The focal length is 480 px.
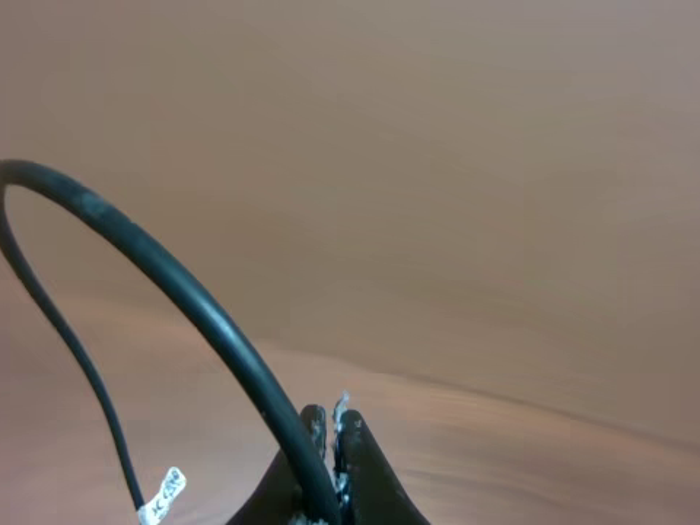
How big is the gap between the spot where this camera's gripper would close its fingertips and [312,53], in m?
0.475

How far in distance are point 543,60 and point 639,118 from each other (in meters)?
0.139

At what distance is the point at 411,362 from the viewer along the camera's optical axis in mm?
792

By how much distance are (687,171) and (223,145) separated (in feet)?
1.839

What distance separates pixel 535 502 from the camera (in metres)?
0.737

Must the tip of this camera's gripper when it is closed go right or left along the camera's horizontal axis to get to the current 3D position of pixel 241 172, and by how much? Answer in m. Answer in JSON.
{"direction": "left", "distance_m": 0.128}

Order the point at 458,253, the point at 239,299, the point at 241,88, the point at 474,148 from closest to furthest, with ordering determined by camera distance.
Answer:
1. the point at 241,88
2. the point at 474,148
3. the point at 458,253
4. the point at 239,299

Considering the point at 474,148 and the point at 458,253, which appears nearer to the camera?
the point at 474,148

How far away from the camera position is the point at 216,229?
62.1cm

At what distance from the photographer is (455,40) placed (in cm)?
49.1

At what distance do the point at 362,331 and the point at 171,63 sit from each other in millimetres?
456

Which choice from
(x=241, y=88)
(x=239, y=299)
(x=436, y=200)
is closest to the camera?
(x=241, y=88)

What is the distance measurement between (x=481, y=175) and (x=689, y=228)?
0.299 m

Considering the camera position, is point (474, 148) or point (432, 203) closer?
point (474, 148)

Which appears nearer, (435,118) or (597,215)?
(435,118)

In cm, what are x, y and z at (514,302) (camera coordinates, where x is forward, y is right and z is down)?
(71.0, 24.3, 6.0)

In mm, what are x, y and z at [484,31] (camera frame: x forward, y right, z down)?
(487, 138, -237)

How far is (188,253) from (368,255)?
0.245 metres

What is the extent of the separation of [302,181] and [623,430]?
2.623 feet

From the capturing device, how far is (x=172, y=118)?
1.739ft

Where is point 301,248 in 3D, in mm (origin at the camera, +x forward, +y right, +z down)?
(642, -67, -19)

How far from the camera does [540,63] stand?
1.656ft

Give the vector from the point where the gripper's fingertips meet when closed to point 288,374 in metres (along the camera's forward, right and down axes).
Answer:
(0.633, -0.093, 0.138)

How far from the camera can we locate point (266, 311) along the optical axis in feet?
2.344

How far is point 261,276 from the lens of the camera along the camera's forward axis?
671 mm

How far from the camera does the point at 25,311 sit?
0.638 meters

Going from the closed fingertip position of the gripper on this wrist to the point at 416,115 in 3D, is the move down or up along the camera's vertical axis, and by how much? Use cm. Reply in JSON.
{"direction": "up", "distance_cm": 19.9}
